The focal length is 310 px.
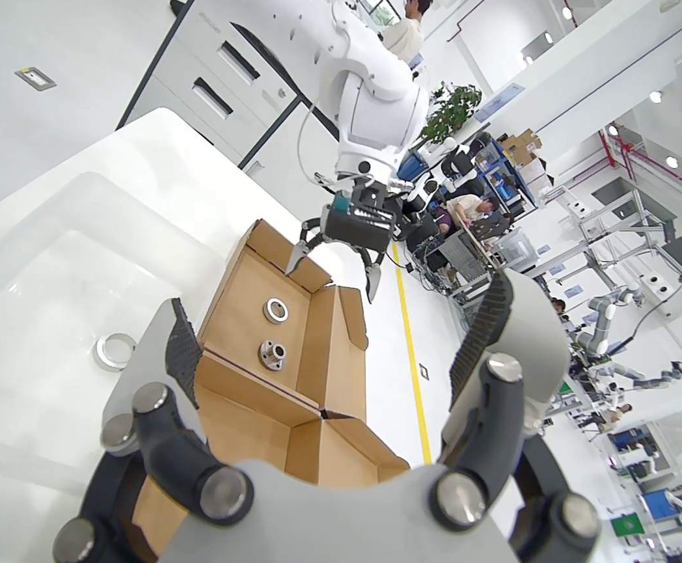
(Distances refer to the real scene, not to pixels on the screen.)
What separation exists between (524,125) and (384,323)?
12.635 ft

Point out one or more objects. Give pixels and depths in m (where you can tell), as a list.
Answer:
- silver ring (276, 309)
- metal flange (273, 354): 0.534 m
- white ring (111, 351)

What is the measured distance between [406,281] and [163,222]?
315.3 centimetres

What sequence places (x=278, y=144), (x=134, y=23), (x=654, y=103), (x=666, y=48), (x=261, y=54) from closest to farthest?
(x=261, y=54) → (x=278, y=144) → (x=134, y=23) → (x=666, y=48) → (x=654, y=103)

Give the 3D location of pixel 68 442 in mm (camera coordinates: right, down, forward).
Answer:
(-270, 158, 301)

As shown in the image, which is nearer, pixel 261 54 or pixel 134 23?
pixel 261 54

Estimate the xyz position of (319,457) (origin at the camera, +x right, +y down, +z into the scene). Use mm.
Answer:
(-32, 247, 437)

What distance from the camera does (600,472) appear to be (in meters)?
5.17

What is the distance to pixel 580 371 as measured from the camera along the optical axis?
3.73 metres

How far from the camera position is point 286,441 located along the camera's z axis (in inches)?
19.10

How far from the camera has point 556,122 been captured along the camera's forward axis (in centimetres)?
423.6

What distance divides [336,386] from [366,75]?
0.49 meters

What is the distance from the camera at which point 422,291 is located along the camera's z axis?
3.68m

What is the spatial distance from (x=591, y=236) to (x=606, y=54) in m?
2.31

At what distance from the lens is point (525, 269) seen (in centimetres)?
449.4

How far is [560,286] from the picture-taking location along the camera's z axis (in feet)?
15.84

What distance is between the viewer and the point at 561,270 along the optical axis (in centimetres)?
479.8

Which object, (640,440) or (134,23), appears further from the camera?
(640,440)
